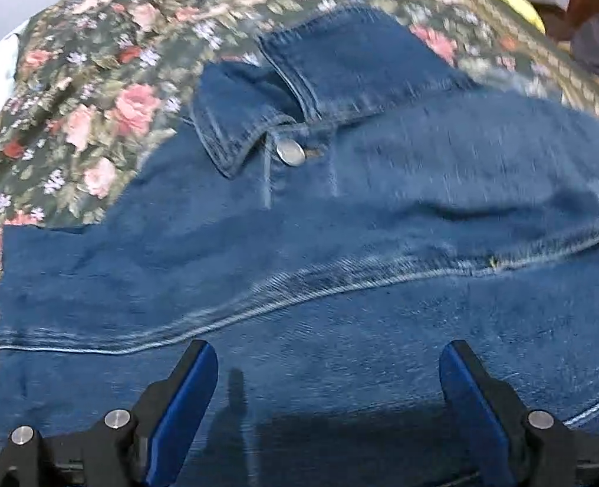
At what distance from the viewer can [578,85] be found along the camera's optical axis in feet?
0.708

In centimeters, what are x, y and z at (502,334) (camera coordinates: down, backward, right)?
(3.7, -12.9, 8.3)

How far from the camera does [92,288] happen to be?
0.211 meters

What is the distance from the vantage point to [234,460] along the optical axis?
127mm

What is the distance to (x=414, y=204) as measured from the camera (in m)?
0.178

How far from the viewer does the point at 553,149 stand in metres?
0.169

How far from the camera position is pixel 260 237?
0.198 meters

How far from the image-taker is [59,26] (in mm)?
420

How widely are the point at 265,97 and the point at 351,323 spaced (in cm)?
16.6

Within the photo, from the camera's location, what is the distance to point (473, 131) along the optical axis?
0.186m

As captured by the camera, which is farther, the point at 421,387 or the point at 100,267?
the point at 100,267

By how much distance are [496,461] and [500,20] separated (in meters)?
0.412

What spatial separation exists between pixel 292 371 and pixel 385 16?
9.28 inches

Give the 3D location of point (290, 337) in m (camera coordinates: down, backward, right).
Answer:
(0.041, -0.153, -0.004)

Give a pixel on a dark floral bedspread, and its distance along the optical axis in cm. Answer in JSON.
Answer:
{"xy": [104, 66], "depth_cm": 35.5}

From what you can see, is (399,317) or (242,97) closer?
(399,317)

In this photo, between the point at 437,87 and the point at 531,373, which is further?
the point at 437,87

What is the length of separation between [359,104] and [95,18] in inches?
18.52
